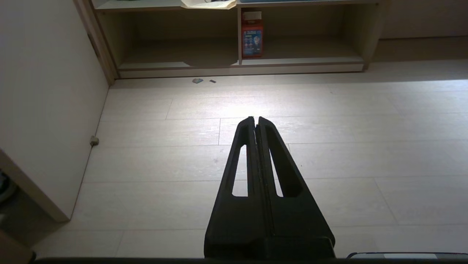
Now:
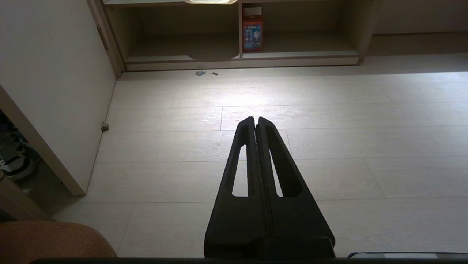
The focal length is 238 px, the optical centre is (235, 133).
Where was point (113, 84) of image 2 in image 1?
[105, 93]
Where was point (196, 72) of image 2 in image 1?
[193, 80]
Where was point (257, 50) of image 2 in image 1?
[257, 57]
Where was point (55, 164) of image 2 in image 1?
[35, 190]
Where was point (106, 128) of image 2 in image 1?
[96, 143]
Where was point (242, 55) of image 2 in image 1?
[241, 62]
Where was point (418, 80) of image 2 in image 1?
[427, 89]
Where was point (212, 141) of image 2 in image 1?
[209, 158]
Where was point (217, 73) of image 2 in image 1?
[215, 81]
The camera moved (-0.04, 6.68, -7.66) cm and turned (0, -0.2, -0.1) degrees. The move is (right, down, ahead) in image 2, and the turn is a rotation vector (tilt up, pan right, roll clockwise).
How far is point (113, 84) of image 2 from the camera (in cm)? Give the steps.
Same point in image 1: (105, 93)
Lens distortion: small
With the camera's turn undone = (105, 93) rotated by (0, 0.2, 0.1) degrees = (106, 93)
Disparity in y = 93 − 84 = 9 px, too small to triangulate
Depth ≈ 144.8 cm
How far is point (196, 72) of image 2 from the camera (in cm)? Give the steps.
Same point in image 1: (193, 80)
Lens distortion: small
With the camera's turn undone = (193, 80) rotated by (0, 0.2, 0.1) degrees = (194, 80)
Disparity in y = 80 − 72 = 8 px, too small to triangulate
Depth ≈ 157.9 cm
